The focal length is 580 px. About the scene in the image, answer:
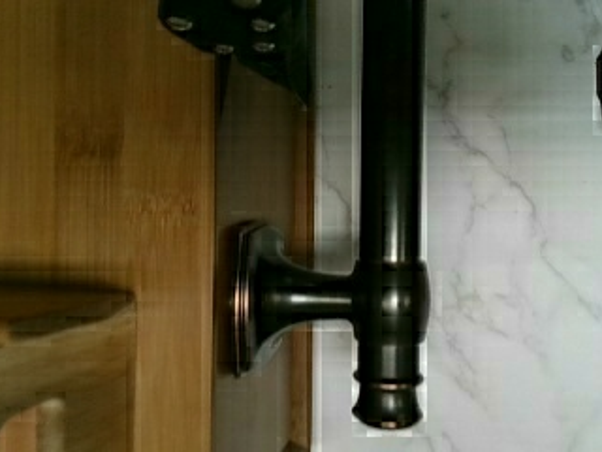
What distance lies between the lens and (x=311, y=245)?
0.277m

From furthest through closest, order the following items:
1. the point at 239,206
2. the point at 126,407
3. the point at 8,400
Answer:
the point at 239,206 → the point at 126,407 → the point at 8,400

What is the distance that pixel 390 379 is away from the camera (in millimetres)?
193

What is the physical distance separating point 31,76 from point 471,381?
0.218 meters

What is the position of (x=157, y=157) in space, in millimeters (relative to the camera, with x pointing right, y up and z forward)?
(-40, 19, 163)

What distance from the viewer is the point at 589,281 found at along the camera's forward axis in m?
0.255

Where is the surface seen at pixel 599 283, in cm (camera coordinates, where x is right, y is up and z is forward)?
(13.4, -2.6, 25.4)

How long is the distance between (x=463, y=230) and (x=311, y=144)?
84 mm

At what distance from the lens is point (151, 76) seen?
0.535 ft

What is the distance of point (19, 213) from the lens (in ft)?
0.576

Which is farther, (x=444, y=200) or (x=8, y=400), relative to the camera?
(x=444, y=200)

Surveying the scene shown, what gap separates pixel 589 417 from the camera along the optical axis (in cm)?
25.6

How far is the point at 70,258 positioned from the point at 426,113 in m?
0.172

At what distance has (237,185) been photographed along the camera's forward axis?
183 millimetres

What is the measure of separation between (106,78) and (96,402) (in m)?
0.087

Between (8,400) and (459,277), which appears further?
(459,277)

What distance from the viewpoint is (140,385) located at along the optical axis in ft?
0.546

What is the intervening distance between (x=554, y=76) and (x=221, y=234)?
0.585 feet

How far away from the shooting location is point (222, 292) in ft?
0.564

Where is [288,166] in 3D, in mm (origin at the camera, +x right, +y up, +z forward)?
(-5, 26, 253)

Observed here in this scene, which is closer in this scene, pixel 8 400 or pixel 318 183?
pixel 8 400

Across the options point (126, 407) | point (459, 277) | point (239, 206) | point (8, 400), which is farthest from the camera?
point (459, 277)

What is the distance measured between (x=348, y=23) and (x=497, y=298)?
0.149 meters
